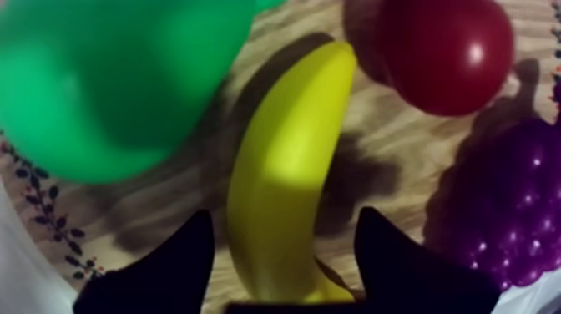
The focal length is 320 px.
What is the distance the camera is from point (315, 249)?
16.2 cm

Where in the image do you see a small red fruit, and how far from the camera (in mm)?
[447,50], 77 mm

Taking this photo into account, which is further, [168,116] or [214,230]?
[214,230]

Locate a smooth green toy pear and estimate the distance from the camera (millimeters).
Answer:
(116,83), 60 millimeters

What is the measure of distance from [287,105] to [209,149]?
48mm

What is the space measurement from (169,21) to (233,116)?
0.066 m

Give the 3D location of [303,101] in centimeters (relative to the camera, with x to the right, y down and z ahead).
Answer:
(0.7, -1.7, 9.6)

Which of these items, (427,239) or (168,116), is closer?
(168,116)

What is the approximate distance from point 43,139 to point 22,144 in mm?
10

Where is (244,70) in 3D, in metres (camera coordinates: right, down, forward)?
(-0.014, -0.034, 0.120)

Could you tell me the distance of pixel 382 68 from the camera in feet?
0.407

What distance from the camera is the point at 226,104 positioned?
0.124 meters

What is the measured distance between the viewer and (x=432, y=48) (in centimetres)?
7.9

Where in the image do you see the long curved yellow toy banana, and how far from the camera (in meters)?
(288, 150), 0.097 meters

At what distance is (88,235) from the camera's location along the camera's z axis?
13.5cm

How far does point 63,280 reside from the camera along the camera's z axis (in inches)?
6.29

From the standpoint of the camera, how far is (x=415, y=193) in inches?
6.07

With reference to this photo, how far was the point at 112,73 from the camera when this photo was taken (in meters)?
0.058

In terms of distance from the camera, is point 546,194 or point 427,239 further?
point 427,239

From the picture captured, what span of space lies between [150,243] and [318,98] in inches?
4.27
